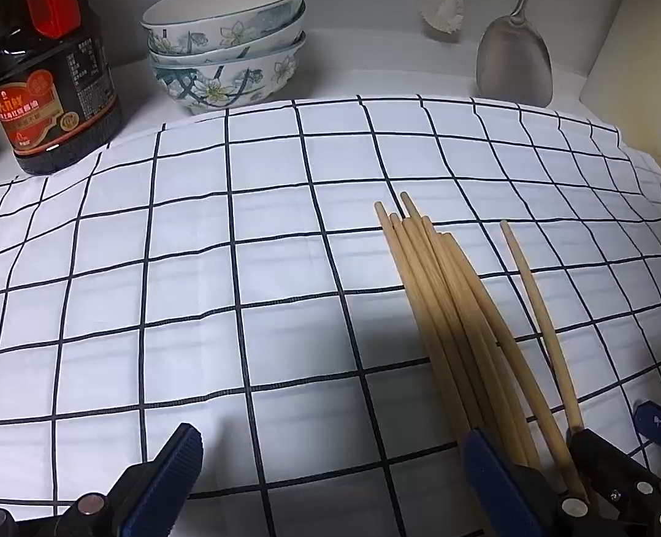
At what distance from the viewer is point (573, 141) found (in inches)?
11.15

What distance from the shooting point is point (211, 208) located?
0.665 ft

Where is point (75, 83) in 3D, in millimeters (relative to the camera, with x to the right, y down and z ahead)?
(-178, -141, 199)

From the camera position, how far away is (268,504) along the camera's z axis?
0.115 m

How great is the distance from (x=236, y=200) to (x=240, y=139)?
50 mm

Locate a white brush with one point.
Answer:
(444, 4)

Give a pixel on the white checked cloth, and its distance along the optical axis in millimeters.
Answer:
(150, 286), 171 millimeters

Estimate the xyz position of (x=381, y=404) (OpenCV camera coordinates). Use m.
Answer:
(0.021, 0.054, 0.144)

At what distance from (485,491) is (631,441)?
12.7 cm

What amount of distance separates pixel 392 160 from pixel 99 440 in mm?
226

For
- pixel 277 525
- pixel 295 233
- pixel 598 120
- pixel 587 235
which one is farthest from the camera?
pixel 598 120

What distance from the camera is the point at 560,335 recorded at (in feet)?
0.561

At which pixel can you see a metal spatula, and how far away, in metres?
(515,59), 0.275 metres

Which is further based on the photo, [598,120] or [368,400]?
[598,120]

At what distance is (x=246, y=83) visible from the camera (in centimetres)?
23.0

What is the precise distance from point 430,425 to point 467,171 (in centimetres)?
17.6

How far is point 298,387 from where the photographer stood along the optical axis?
145mm

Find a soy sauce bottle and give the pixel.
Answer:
(40, 47)

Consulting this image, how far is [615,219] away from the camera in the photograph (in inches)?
9.47

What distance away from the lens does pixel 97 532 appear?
0.174 ft

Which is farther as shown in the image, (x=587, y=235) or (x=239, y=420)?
(x=587, y=235)
